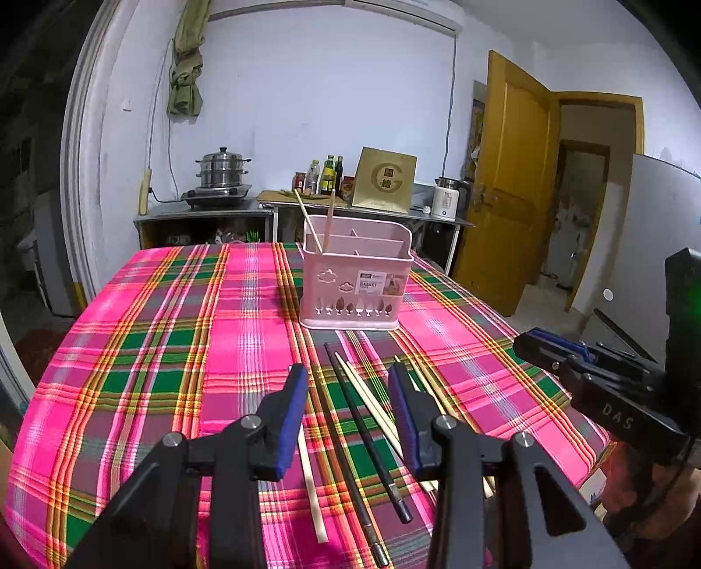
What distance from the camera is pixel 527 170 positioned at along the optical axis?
1389 mm

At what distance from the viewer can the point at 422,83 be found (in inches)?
52.38

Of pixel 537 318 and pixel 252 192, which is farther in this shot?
pixel 537 318

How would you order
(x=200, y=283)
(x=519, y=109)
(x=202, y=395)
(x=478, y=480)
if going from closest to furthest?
(x=478, y=480) < (x=202, y=395) < (x=200, y=283) < (x=519, y=109)

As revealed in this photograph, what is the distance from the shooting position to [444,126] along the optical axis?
150.9cm

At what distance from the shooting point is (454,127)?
1.52 m

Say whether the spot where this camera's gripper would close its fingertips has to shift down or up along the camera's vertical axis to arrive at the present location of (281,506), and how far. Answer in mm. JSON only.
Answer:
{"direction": "down", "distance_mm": 122}

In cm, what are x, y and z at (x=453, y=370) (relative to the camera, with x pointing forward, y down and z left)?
(32.5, 9.1, -14.0)

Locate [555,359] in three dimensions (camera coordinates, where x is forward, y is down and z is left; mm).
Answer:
(128, 36, -130)

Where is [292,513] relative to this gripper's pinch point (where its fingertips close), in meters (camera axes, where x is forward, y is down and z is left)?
(0.023, 0.125, 0.040)

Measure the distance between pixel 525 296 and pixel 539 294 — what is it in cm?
38.9

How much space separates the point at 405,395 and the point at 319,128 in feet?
5.64

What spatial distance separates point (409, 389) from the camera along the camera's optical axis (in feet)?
0.32

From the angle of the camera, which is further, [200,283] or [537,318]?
[537,318]

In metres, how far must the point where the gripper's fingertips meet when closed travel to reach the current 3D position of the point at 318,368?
0.18

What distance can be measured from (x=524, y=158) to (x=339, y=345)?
1.87 m

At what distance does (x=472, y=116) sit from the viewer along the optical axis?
4.861 ft

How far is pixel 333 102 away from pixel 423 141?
652mm

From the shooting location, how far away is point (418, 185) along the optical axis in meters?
1.49

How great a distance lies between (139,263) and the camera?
48.8cm

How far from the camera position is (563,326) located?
200.6 cm

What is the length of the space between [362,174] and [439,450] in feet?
4.34

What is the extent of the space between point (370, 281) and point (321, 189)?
1.40 meters

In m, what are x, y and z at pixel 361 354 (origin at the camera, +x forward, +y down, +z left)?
(0.336, 0.068, -0.018)

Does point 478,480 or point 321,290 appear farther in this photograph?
point 321,290

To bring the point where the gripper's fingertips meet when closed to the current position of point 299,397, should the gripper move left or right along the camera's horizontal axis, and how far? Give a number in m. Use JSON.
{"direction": "left", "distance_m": 0.018}

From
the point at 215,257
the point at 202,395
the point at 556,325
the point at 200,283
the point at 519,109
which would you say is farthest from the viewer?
the point at 556,325
